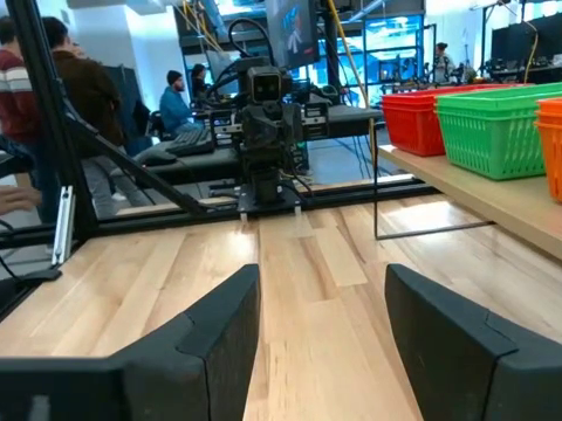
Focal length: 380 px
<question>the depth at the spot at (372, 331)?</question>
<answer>37.8 centimetres</answer>
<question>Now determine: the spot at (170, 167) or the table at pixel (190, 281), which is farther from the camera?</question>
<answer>the spot at (170, 167)</answer>
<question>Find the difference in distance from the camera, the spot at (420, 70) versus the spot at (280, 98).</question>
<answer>325.9 centimetres</answer>
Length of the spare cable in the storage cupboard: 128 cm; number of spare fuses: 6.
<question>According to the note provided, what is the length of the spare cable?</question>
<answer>128 cm</answer>
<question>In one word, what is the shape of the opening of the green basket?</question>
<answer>Rectangular</answer>
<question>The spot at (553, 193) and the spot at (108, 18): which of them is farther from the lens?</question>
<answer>the spot at (108, 18)</answer>
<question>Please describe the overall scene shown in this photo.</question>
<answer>Two dark gripper fingers extend over a mostly bare, light wooden tabletop, with red, green and orange plastic baskets on a raised wooden surface to the right. A black frame and mounted black equipment stand at the far edge of the table. Several people and further equipment are visible in the busy indoor workspace behind.</answer>
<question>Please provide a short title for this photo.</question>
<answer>Gripper Above a Wooden Workbench</answer>
